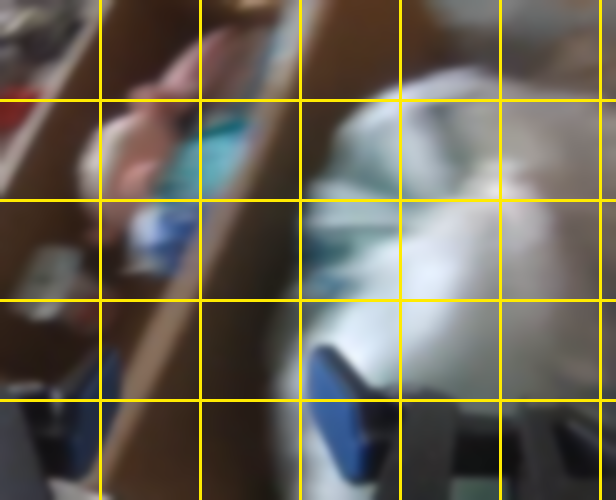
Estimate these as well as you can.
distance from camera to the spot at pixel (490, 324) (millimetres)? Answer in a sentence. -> The distance between the lens and the spot at pixel (490, 324) is 234 millimetres.
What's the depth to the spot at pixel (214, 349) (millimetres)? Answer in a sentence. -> From the lens, the spot at pixel (214, 349) is about 317 millimetres away.
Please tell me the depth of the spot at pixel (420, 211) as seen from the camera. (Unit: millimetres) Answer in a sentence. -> The camera is separated from the spot at pixel (420, 211) by 277 millimetres.
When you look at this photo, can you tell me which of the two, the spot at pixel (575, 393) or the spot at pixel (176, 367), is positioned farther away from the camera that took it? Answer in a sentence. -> From the camera's viewpoint, the farther of the spot at pixel (575, 393) and the spot at pixel (176, 367) is the spot at pixel (176, 367).
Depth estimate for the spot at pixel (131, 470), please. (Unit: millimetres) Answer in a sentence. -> The scene depth at the spot at pixel (131, 470) is 285 millimetres.
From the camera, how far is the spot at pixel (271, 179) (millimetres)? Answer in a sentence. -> The estimated depth of the spot at pixel (271, 179) from the camera is 330 millimetres.
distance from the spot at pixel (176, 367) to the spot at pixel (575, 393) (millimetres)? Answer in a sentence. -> The real-world distance between the spot at pixel (176, 367) and the spot at pixel (575, 393) is approximately 186 millimetres.
